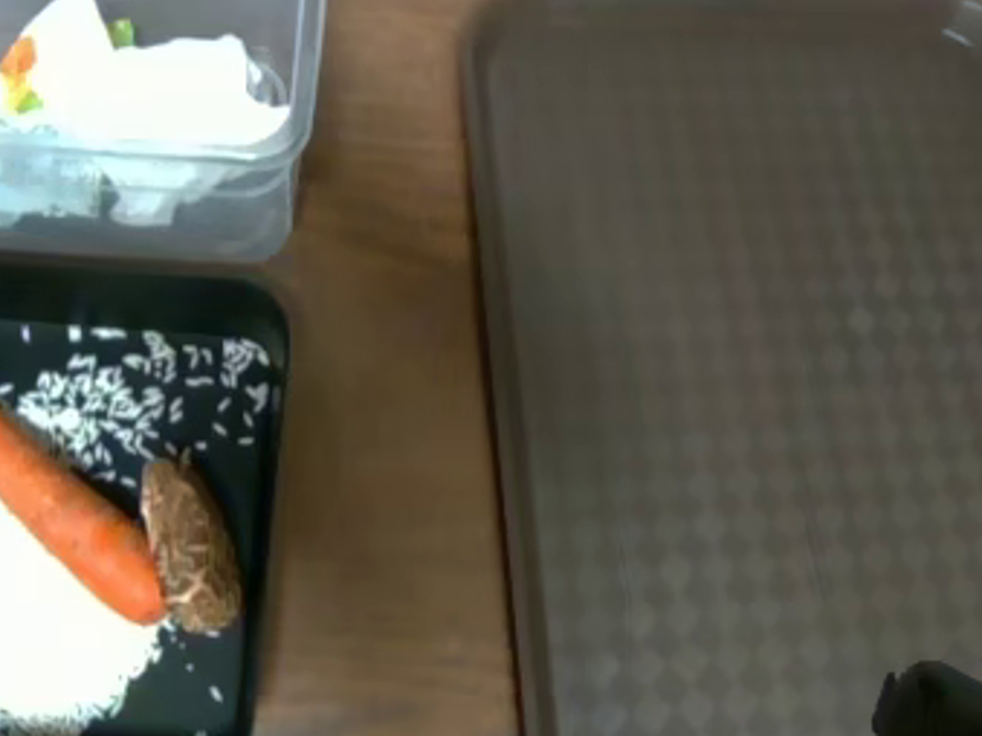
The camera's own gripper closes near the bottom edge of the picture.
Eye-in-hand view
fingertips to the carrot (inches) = 11.0
